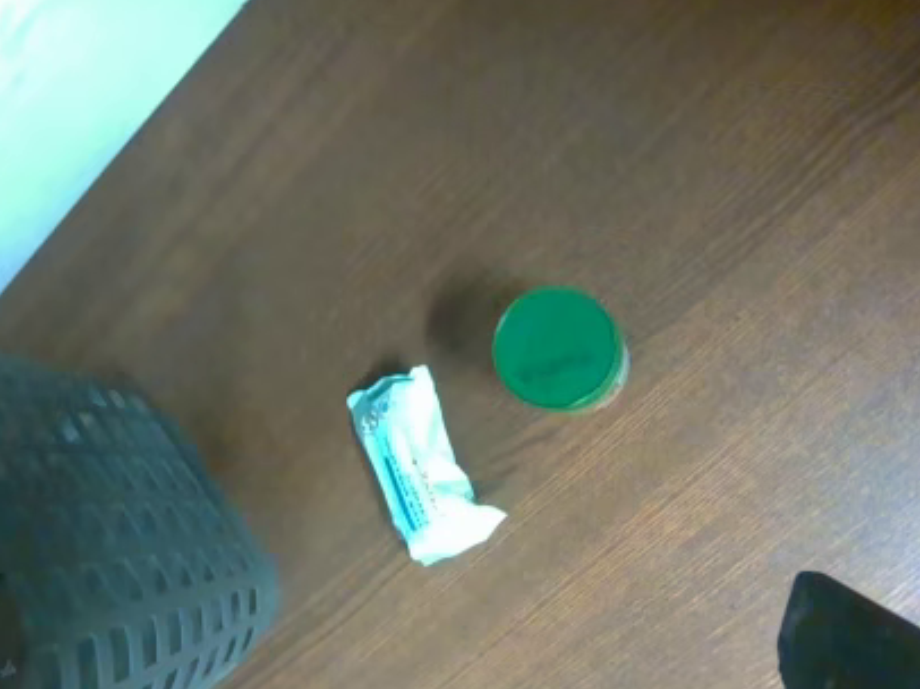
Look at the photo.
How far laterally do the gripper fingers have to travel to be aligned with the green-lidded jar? right by 8.0 cm
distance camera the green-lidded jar approximately 39.0 cm
